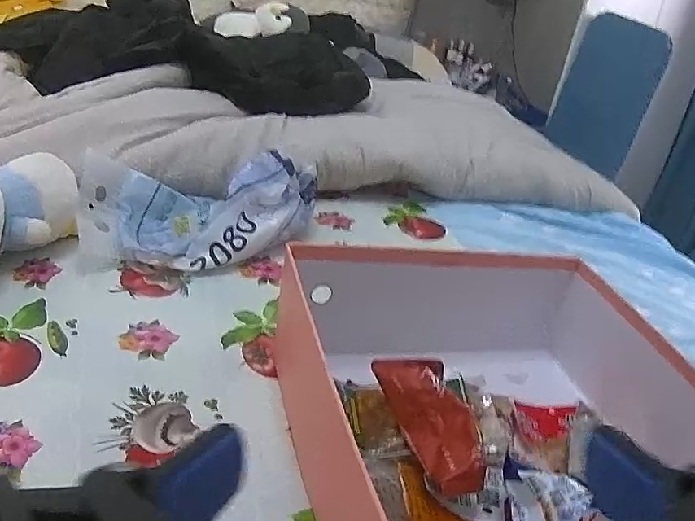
Query: Is the width of the red packet over 3.3 cm? Format: JSON
Result: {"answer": true}
Query: So if the red packet at x=438, y=425 were to go to where the crumpled bag at x=206, y=221 is, what's that move in the camera's left/right, up/down and forward/back? Answer in centimeters. Count left and up and forward as positive. Format: JSON
Result: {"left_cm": 24.8, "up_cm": 17.2, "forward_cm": 22.2}
